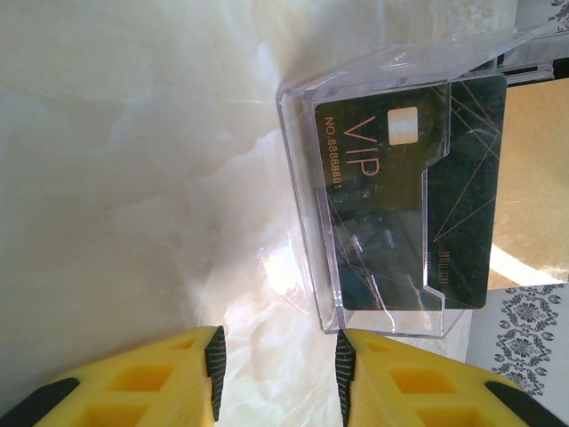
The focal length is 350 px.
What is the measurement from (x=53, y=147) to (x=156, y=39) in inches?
1.26

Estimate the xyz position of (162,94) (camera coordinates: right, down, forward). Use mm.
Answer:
(-26, -27, 79)

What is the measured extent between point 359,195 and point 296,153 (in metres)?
0.026

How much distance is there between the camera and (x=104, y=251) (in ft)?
0.240

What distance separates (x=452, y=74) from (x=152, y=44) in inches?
3.13

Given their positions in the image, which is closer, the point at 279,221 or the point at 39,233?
the point at 39,233

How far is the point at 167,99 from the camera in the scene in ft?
0.262

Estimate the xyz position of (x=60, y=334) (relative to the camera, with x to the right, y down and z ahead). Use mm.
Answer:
(-43, 23, 69)

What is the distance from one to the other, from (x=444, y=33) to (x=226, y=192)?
22.3 centimetres

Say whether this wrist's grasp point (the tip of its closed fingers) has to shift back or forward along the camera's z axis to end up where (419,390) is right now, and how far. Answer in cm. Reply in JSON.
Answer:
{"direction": "back", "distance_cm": 2.3}

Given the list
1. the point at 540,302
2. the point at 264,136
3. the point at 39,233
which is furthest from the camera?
the point at 540,302

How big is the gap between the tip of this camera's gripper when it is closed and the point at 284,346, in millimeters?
43

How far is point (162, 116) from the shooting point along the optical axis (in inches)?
3.12

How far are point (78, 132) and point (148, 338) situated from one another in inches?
1.95

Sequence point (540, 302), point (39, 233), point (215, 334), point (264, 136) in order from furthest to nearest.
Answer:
point (540, 302) > point (264, 136) > point (215, 334) > point (39, 233)

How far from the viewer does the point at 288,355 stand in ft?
0.447

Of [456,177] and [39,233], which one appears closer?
[39,233]

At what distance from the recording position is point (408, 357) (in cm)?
7.2

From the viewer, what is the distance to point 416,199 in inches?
4.52

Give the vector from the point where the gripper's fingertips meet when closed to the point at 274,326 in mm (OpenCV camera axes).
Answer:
(-2, 5, 32)

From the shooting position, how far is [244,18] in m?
0.094

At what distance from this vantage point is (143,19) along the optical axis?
0.073 metres

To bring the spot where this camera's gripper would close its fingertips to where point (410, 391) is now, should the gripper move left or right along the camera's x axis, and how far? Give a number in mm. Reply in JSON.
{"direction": "right", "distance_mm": 26}

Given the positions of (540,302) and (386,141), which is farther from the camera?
(540,302)

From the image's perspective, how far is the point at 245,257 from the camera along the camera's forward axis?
10.9cm

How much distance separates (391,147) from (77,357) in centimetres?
9.9

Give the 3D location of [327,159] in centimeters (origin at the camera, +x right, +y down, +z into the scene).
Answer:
(1.6, -1.9, 11.7)
